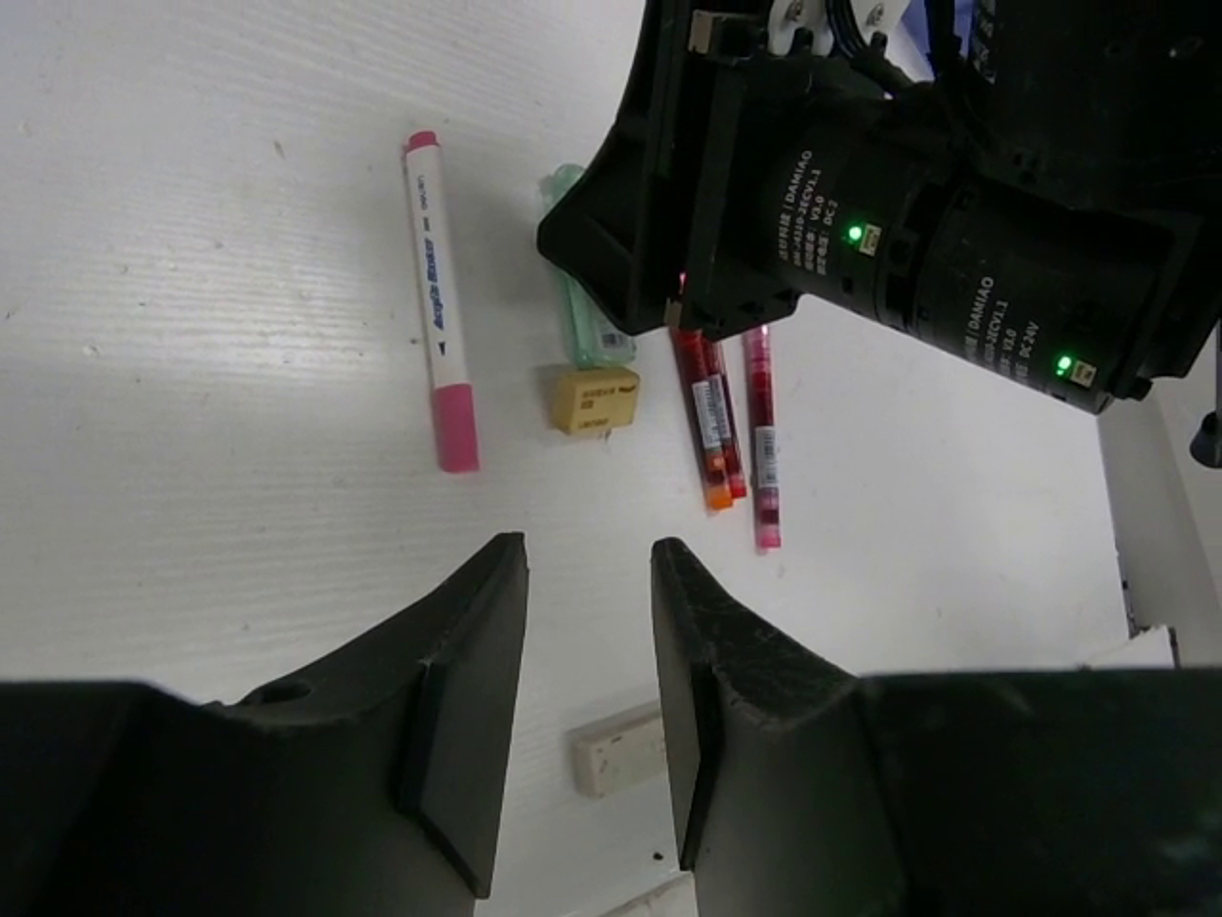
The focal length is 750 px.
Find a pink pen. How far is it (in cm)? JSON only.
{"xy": [760, 430], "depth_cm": 36.0}
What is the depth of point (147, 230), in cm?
21.2
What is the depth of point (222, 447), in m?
0.217
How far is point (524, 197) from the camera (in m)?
0.296
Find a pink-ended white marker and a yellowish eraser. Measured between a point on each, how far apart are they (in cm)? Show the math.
Pink-ended white marker: pixel (422, 151), depth: about 26.3 cm
Yellowish eraser: pixel (596, 400), depth: about 28.4 cm
Difference across the image: about 10.5 cm
Depth difference = 28.4 - 26.3 = 2.1 cm
Straight-line distance = sqrt(difference across the image^2 + depth difference^2) = sqrt(10.5^2 + 2.1^2) = 10.7 cm
